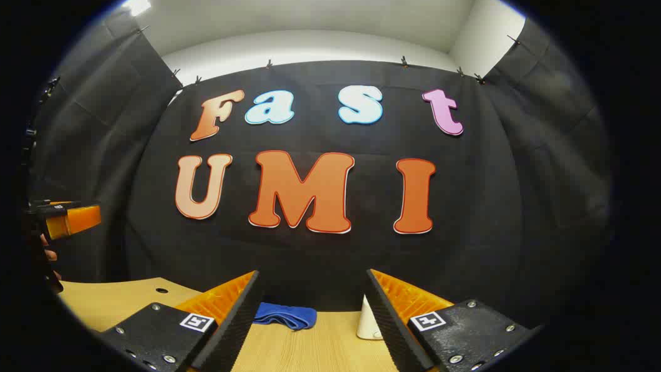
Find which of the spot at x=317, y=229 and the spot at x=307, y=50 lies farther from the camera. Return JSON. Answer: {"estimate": "spot at x=307, y=50"}
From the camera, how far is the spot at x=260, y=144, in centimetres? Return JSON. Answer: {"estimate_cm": 72.2}
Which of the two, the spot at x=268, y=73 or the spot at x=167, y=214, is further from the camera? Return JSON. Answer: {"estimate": "spot at x=268, y=73"}
